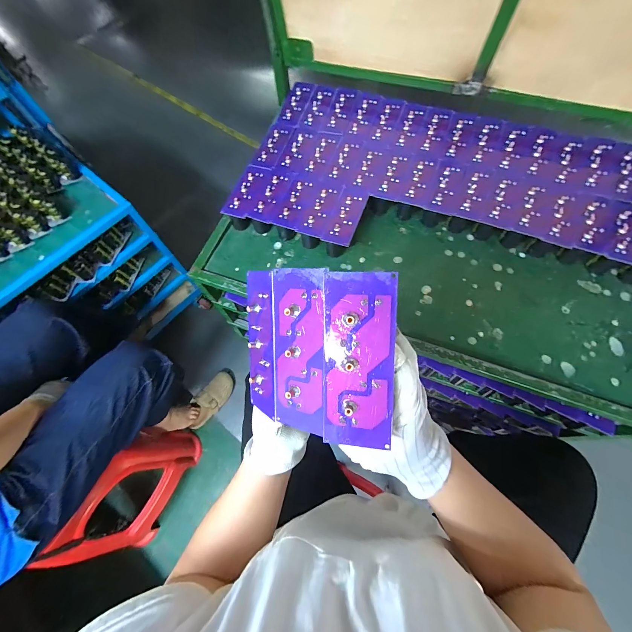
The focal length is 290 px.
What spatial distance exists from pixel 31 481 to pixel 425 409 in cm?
73.1

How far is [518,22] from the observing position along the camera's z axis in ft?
1.613

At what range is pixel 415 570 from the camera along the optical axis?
0.233 meters

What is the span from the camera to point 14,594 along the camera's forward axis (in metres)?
0.863

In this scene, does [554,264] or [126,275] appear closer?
[554,264]

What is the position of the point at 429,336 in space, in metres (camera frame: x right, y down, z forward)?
(0.202, 0.036, 0.515)

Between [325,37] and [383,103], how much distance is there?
0.583 ft

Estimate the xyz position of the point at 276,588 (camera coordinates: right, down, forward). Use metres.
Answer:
(-0.030, 0.205, 0.219)

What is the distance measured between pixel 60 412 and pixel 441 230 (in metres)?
0.880

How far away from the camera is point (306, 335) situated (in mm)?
238

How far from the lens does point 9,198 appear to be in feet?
2.623

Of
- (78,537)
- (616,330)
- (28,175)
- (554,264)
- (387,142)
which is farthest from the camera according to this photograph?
(28,175)

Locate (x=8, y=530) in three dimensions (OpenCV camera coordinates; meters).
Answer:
(-0.538, 0.376, 0.510)

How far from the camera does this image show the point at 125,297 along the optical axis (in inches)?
39.60

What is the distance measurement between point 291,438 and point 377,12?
0.749 m

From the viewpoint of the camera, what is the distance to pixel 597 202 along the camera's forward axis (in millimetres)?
555

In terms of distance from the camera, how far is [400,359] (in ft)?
0.741

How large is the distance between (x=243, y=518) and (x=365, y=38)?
2.750 ft

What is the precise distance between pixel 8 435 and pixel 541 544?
83.6 cm

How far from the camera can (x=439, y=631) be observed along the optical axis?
0.193 m

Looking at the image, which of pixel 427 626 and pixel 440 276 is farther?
pixel 440 276

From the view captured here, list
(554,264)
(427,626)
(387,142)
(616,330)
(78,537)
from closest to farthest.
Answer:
(427,626) < (616,330) < (554,264) < (387,142) < (78,537)

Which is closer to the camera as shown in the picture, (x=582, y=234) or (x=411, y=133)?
(x=582, y=234)
